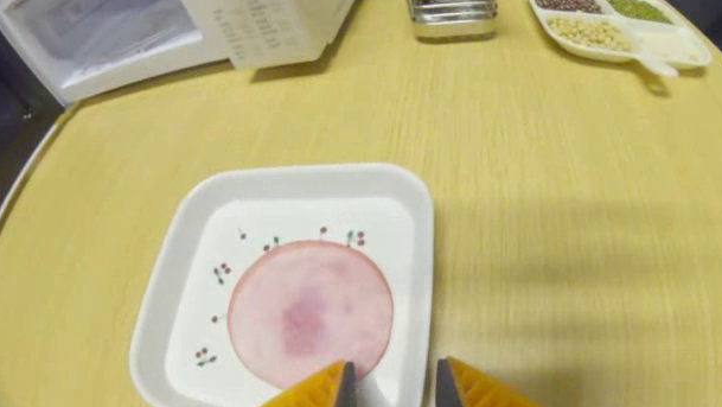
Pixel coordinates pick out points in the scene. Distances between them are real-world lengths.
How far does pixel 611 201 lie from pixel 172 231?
0.797 ft

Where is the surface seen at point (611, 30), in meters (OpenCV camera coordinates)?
(0.208, -0.171, 0.238)

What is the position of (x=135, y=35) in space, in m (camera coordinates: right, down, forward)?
(-0.291, -0.247, 0.378)

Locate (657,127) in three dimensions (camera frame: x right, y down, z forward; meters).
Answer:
(0.194, -0.060, 0.190)

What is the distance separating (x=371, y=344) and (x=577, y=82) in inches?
9.43

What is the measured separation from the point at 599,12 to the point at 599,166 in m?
0.209

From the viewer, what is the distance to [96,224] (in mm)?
256

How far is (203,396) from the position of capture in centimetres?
15.2

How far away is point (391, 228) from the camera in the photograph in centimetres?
18.9

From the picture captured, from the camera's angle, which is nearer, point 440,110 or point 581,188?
point 581,188

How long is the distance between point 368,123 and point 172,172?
15.5cm

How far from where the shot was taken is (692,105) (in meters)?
0.193

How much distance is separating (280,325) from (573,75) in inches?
10.60

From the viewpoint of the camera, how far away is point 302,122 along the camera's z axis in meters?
0.263

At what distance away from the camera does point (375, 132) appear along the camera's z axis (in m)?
0.239

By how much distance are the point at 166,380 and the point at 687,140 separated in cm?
35.3

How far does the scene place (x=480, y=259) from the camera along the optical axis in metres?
0.171

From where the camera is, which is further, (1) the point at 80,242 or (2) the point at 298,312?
(1) the point at 80,242

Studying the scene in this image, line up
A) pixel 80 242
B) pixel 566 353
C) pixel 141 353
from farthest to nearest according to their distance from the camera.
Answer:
pixel 80 242 > pixel 141 353 > pixel 566 353

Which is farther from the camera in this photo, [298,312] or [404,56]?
[404,56]

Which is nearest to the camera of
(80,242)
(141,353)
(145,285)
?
(141,353)

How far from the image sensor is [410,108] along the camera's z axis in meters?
0.246

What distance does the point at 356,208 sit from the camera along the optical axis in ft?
0.659
